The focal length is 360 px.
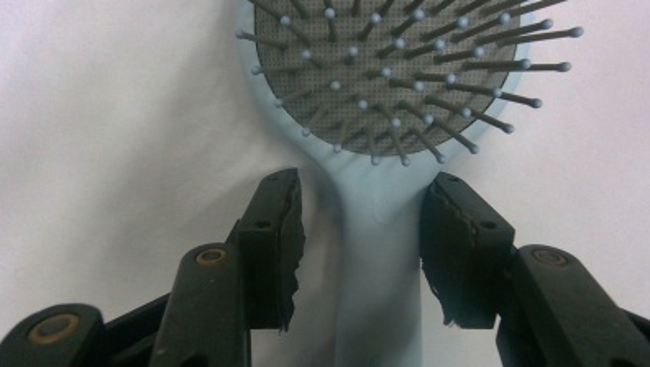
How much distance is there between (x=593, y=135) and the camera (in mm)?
111

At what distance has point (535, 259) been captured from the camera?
0.064 meters

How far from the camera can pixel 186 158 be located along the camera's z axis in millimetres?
107

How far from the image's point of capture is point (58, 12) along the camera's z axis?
3.88 inches

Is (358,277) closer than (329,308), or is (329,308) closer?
(358,277)

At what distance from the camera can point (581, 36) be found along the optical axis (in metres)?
0.105

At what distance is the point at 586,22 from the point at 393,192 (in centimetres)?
8.1

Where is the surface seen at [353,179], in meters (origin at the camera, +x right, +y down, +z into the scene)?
(0.007, -0.001, 0.085)

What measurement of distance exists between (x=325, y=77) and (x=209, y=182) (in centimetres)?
5.1

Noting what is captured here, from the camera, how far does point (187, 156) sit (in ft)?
0.351

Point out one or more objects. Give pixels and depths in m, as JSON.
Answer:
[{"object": "handle", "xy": [379, 277], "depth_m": 0.086}]

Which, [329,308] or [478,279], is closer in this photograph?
[478,279]

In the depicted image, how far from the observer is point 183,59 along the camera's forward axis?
0.335 ft

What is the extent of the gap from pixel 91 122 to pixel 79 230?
0.111 ft

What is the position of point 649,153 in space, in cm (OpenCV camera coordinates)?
(10.4, -1.0, 11.3)

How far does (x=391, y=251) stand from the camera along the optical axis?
8.7 cm
